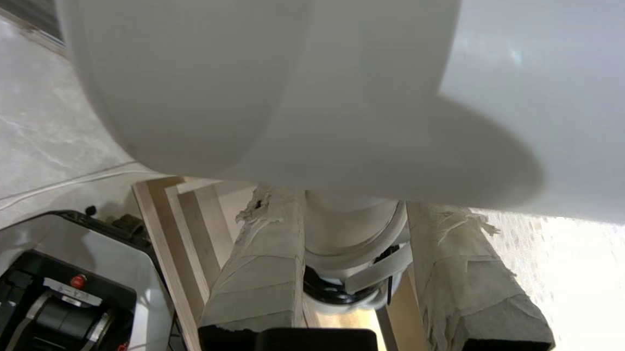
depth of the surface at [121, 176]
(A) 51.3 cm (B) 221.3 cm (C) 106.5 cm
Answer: (C) 106.5 cm
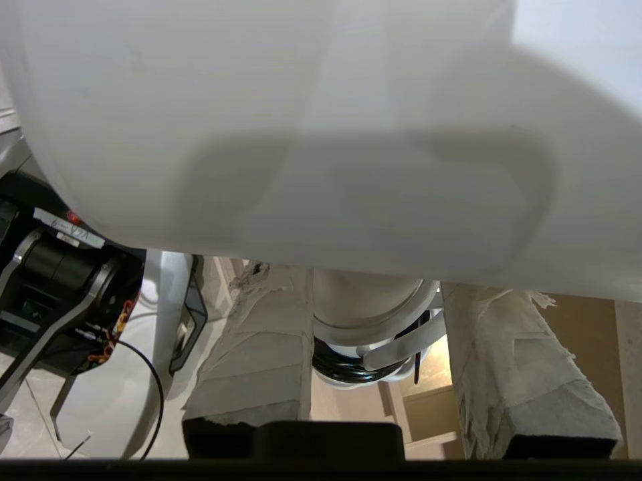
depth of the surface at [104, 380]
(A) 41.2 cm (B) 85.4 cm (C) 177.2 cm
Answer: (B) 85.4 cm
